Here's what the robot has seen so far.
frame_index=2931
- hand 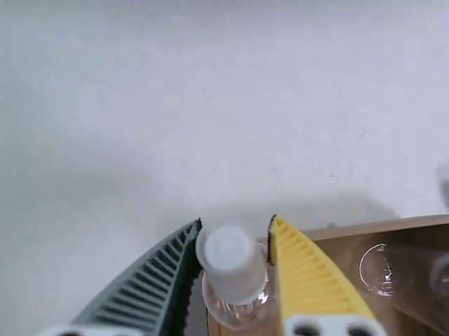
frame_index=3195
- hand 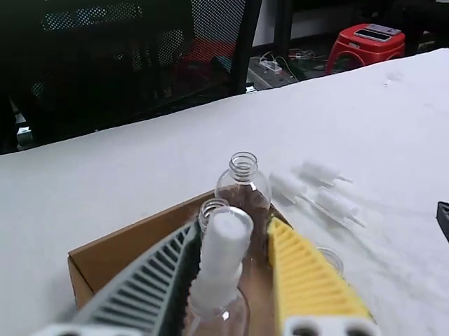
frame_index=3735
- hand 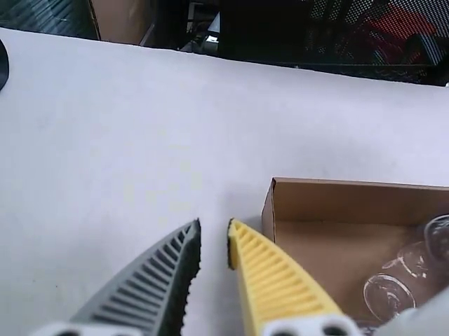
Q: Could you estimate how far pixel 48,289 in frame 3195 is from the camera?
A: around 0.303 m
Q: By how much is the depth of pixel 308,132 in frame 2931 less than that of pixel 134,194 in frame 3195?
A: 0.163 m
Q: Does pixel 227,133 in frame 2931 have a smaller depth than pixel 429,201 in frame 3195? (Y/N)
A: Y
